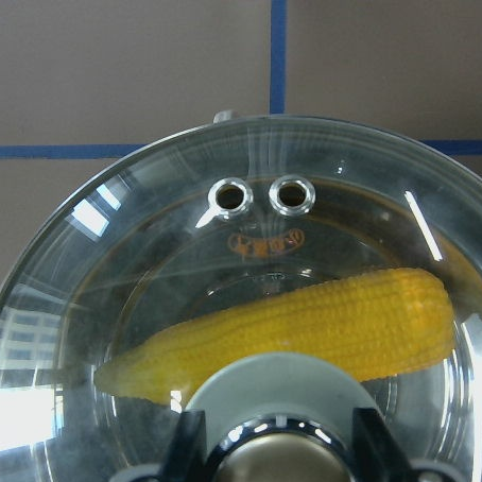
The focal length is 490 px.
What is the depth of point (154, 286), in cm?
25.7
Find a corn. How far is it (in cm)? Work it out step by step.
Position in the image: (378, 324)
Edge pixels: (94, 381), (451, 309)
Apparent span = sqrt((451 - 94)**2 + (381 - 309)**2) = 364 px
Actual span ~ 17.4 cm
Depth = focal length * actual span / apparent span = 490 * 17.4 / 364 = 23.4 cm
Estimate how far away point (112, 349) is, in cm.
24.8
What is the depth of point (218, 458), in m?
0.131
